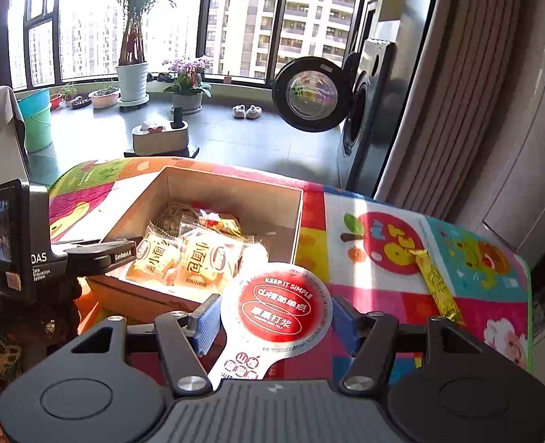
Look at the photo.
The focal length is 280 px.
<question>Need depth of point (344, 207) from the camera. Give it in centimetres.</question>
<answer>46.0cm</answer>
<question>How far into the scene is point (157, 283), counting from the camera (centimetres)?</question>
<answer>26.6cm</answer>
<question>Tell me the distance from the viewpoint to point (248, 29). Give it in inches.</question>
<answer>83.6in</answer>
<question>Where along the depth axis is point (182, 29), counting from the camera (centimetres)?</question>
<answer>211.7cm</answer>
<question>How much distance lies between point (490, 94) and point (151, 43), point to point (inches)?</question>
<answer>106.6in</answer>
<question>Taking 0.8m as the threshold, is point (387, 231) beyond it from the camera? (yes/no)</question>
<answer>no</answer>
